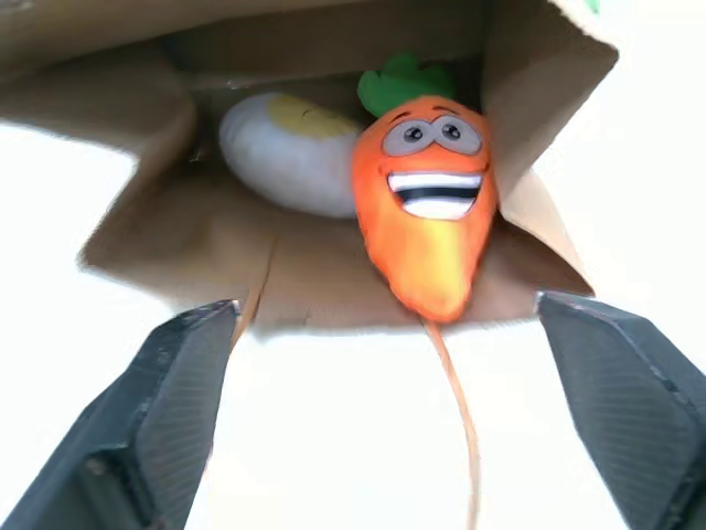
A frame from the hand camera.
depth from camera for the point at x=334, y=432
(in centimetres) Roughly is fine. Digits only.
18
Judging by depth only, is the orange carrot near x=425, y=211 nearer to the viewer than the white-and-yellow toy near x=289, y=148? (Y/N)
Y
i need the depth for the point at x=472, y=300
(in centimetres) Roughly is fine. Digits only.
20
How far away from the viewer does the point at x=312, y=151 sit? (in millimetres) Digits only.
208
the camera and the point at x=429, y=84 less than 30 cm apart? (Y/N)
Y
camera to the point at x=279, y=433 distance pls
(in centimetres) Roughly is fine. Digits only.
18
